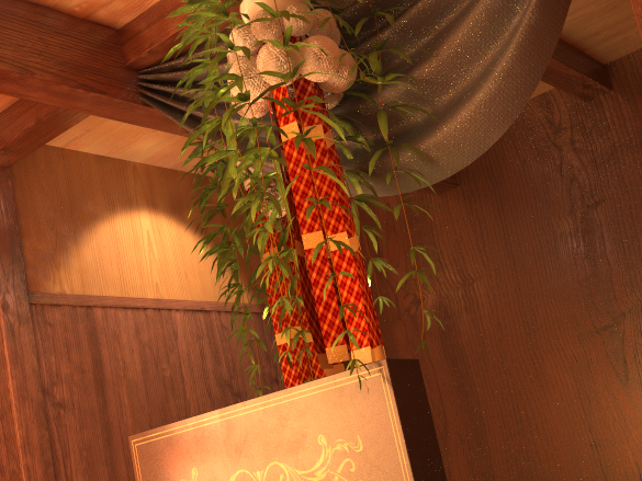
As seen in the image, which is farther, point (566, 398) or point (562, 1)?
point (566, 398)

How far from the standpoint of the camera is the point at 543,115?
4.36 meters

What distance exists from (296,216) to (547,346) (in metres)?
2.17

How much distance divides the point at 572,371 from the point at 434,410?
2.35 ft

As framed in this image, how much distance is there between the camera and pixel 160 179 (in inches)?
166

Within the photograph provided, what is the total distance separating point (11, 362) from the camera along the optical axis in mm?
3301

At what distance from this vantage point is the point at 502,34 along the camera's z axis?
235 cm

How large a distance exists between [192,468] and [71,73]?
122 cm

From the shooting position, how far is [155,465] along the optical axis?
2.44 metres

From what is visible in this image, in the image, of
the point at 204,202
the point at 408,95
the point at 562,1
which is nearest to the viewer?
the point at 562,1

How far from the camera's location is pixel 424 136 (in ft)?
7.84

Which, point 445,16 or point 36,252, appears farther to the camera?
point 36,252

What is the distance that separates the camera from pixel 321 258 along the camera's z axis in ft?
7.56

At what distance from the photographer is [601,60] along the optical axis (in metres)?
4.17

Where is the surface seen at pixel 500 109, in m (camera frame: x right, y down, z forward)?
(0.42, -0.31, 2.31)

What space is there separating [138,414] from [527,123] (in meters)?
2.14

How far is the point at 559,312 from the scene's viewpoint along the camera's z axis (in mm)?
4235

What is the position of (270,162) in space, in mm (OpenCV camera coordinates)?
(-139, -213, 2679)

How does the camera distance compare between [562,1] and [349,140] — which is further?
[349,140]

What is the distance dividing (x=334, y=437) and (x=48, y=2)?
1.56 meters

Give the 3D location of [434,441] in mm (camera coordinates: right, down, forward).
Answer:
(253, 450, 2158)

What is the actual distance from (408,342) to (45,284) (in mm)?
1871

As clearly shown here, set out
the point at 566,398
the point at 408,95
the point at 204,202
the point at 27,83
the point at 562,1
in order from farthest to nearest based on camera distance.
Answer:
the point at 566,398, the point at 204,202, the point at 27,83, the point at 408,95, the point at 562,1
